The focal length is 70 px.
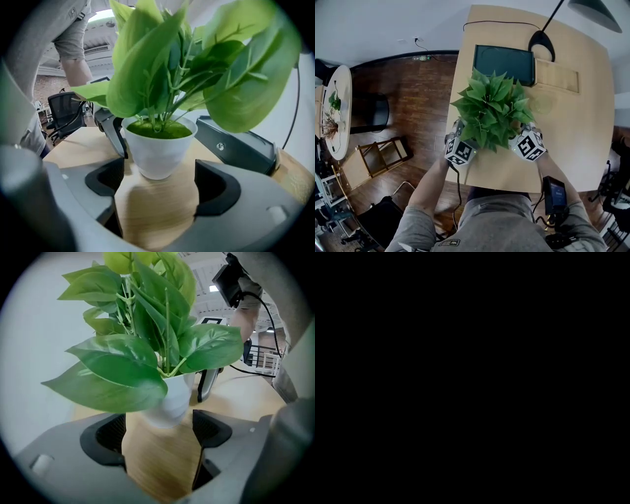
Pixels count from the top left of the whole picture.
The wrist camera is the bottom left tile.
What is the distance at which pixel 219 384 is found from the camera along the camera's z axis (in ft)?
0.668

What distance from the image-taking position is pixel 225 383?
19.9cm

